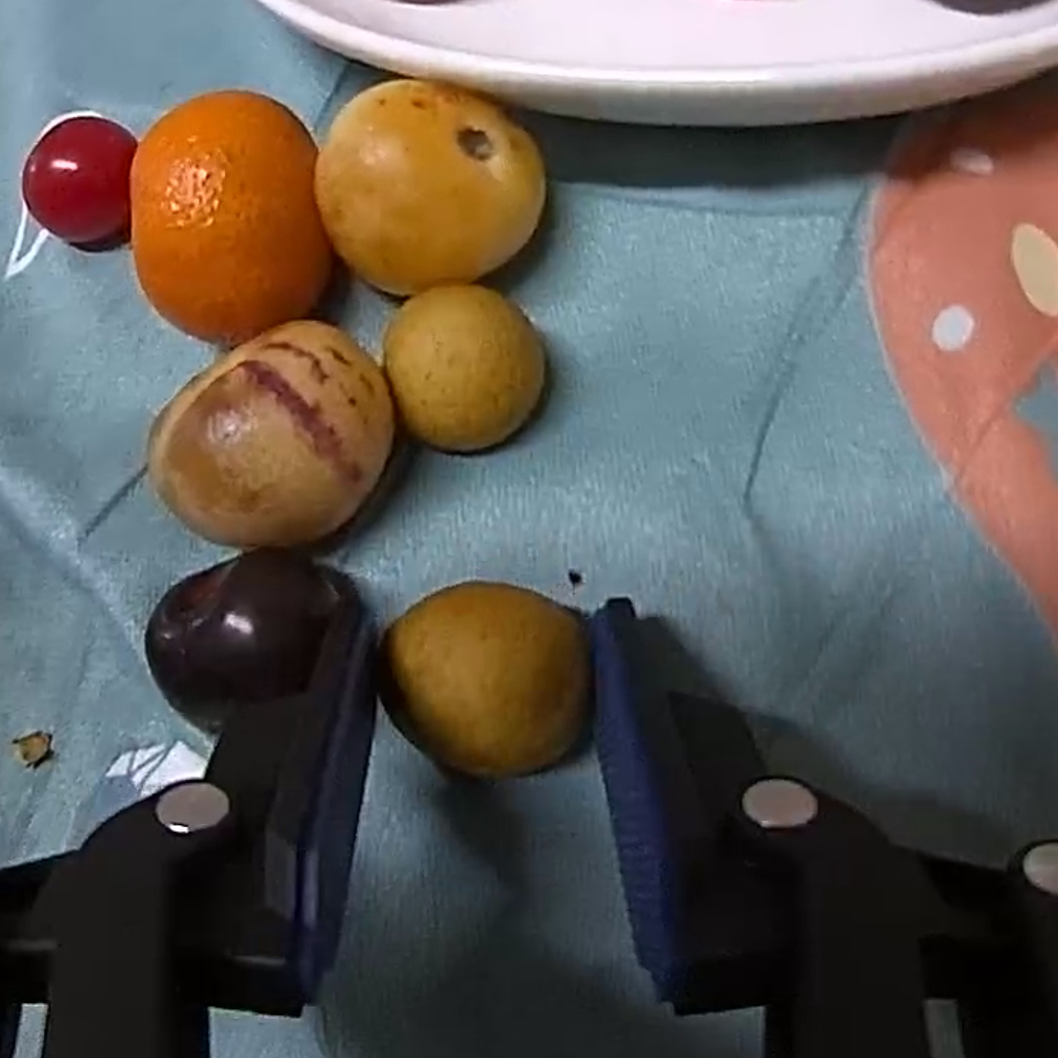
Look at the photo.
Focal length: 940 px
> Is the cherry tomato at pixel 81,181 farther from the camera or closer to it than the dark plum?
farther
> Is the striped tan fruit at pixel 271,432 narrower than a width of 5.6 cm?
yes
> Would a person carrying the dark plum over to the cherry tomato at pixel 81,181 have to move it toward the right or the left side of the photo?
left
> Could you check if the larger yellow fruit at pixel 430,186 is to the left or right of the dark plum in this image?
right
